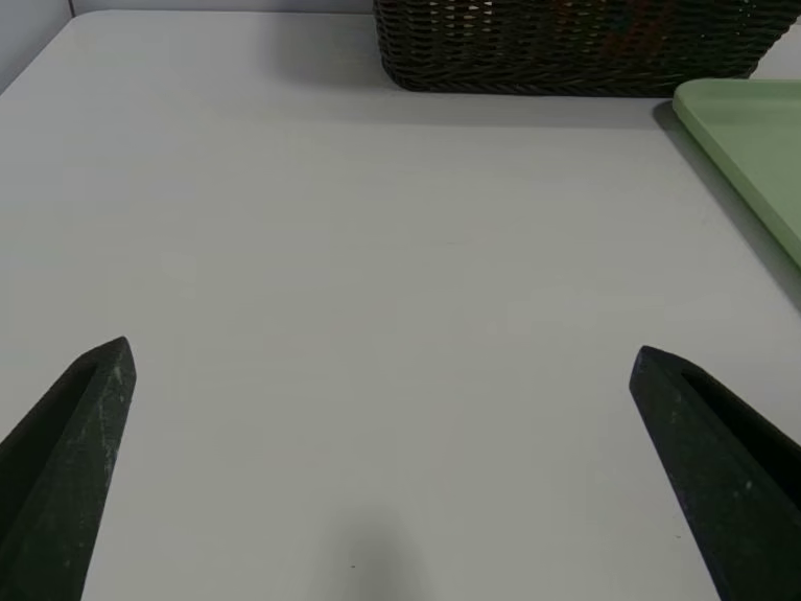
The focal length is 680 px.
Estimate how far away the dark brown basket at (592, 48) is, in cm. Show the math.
Physical span ≈ 23.7 cm
Edge pixels: (380, 48), (768, 48)
Span in the image = 768 - 380 = 388 px
Depth = focal length × physical span / span in the image = 680 × 23.7 / 388 = 41.5 cm
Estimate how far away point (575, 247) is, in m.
0.313
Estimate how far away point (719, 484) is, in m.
0.095
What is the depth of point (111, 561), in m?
0.195
